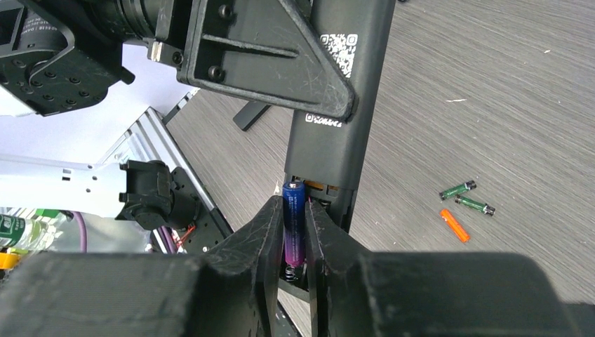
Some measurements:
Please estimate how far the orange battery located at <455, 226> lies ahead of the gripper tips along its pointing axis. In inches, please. approximately 3.7 in
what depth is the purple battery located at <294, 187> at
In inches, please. approximately 5.4 in
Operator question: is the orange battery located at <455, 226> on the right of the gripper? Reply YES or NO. YES
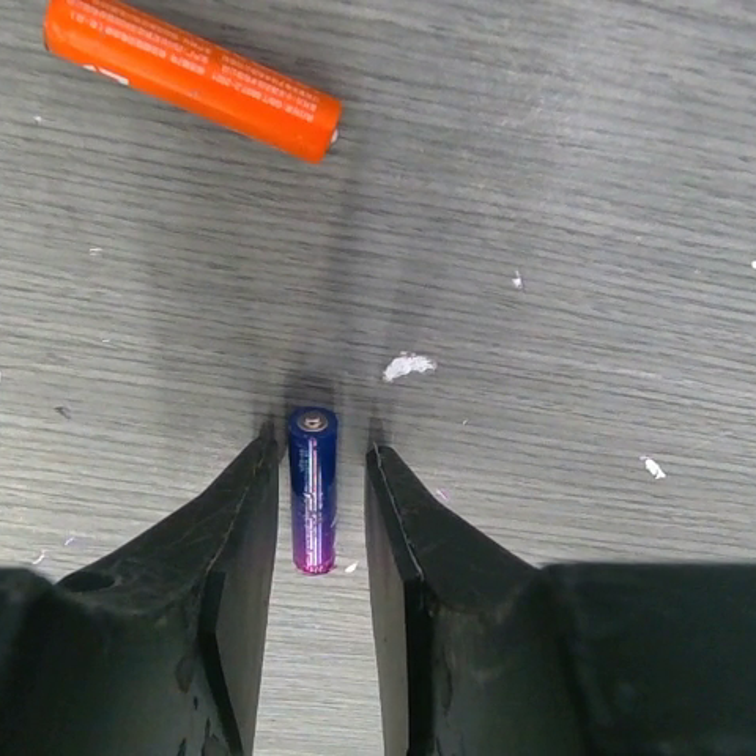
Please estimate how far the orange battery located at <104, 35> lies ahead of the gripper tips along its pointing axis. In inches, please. approximately 0.6 in
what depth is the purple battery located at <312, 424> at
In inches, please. approximately 5.5 in
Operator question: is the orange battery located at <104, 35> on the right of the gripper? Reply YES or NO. NO
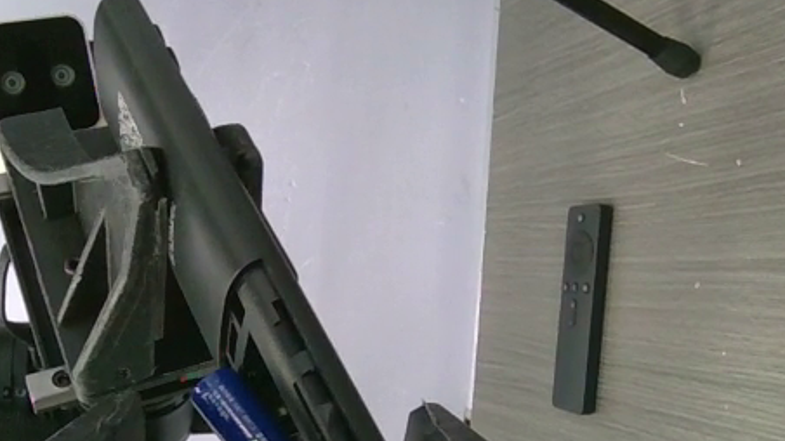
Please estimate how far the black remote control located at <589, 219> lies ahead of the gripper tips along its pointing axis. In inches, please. approximately 12.6 in
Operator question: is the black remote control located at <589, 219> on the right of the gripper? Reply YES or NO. YES
